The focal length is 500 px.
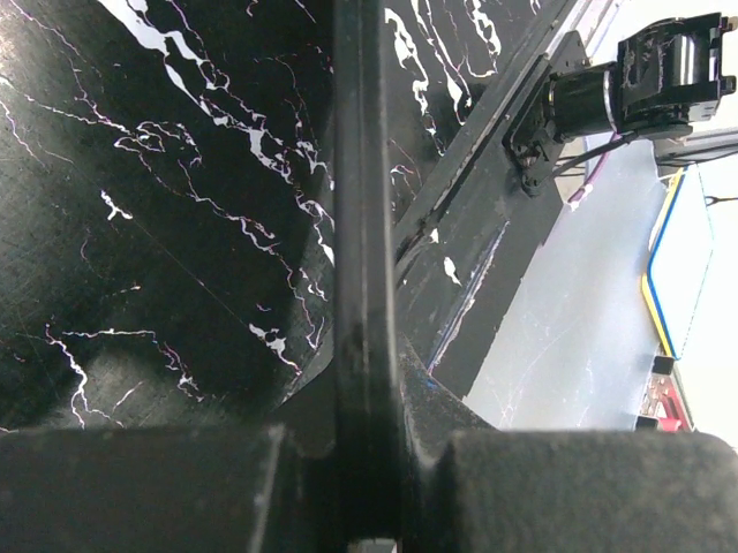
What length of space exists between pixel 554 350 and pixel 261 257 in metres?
0.359

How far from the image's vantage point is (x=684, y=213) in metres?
0.806

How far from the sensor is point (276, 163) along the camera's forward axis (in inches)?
10.88

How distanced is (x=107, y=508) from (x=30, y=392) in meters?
0.208

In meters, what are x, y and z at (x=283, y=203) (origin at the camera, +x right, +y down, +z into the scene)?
(-0.047, -0.041, 0.280)

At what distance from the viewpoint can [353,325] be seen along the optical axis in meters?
0.064

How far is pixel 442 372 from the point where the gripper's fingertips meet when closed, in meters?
0.243

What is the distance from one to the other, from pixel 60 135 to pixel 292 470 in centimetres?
21.6

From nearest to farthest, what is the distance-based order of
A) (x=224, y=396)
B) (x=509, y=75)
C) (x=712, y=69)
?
(x=224, y=396) < (x=712, y=69) < (x=509, y=75)

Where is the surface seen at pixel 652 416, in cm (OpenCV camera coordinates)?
(43.2, 21.4, 73.7)

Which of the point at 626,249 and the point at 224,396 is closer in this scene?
the point at 224,396

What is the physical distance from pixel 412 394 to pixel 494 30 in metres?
0.419

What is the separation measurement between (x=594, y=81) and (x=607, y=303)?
0.289 meters

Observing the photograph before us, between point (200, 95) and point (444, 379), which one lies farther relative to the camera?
point (444, 379)

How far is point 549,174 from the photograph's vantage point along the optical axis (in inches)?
18.98

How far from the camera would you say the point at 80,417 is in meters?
0.212

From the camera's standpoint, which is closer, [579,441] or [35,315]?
[579,441]

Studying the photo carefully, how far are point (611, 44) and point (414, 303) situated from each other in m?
0.477

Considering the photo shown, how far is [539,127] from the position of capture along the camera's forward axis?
18.31 inches

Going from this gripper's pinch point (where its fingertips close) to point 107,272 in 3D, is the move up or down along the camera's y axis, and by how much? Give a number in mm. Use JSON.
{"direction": "up", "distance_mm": 21}

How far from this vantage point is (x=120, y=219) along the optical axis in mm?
222

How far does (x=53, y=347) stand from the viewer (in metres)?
0.205

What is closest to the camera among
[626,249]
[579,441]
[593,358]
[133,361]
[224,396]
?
[579,441]

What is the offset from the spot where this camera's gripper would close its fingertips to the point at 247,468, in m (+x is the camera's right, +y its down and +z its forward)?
(-0.011, -0.007, -0.117)

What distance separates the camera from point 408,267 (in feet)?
1.182

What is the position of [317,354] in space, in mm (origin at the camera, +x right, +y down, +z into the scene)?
(-30, 46, 299)

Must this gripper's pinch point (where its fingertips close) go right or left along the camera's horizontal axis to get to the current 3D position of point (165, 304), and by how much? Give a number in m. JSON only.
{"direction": "left", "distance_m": 0.098}
